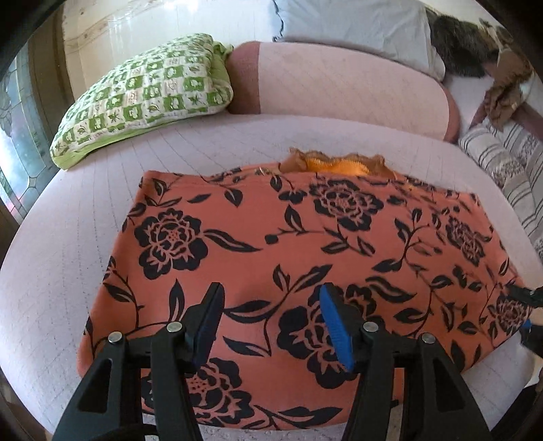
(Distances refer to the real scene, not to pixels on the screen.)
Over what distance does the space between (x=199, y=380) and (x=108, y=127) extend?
47.9 centimetres

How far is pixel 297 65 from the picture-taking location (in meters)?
0.393

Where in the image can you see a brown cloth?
(505, 87)

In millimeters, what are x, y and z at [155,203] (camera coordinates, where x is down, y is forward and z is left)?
(-31, 186, 117)

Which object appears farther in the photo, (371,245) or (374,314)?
(371,245)

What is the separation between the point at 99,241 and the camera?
186 millimetres

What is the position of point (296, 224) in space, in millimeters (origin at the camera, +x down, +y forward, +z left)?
(-8, 171, -20)

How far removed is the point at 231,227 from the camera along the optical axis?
0.169 meters

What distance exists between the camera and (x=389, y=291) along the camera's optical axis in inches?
5.09

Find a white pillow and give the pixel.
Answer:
(352,27)

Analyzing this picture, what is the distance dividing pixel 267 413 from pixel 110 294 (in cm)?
13.6

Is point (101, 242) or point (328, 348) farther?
point (101, 242)

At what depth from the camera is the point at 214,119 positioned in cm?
41.9

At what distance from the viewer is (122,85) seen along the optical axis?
0.276m

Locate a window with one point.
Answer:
(20,162)

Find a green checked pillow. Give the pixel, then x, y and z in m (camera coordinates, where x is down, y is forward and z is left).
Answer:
(145,97), at (-0.277, 0.301, 0.255)

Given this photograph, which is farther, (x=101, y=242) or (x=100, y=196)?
(x=100, y=196)

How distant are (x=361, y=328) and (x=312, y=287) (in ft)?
0.201

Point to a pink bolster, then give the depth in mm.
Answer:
[339,85], 409 mm

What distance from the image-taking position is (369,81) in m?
0.395

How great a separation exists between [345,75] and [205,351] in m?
0.597

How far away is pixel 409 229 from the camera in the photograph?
0.169 meters

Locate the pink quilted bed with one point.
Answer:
(67,264)
